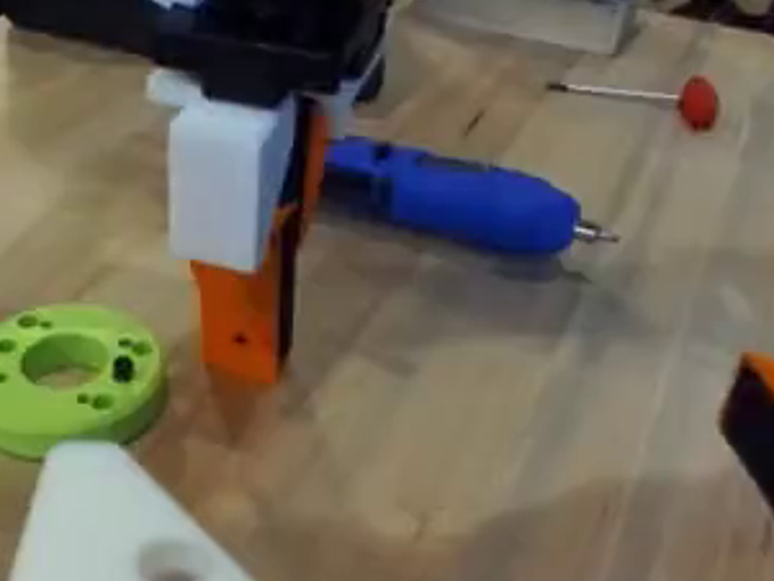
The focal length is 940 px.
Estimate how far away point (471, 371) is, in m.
0.45
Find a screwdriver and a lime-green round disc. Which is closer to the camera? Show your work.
Screwdriver: at (466, 201), depth ≈ 51.7 cm
Lime-green round disc: at (65, 366), depth ≈ 43.3 cm
Compare the depths: 43.3 < 51.7
Closer to the camera: lime-green round disc
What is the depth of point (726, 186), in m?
0.62
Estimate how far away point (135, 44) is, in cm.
73.7
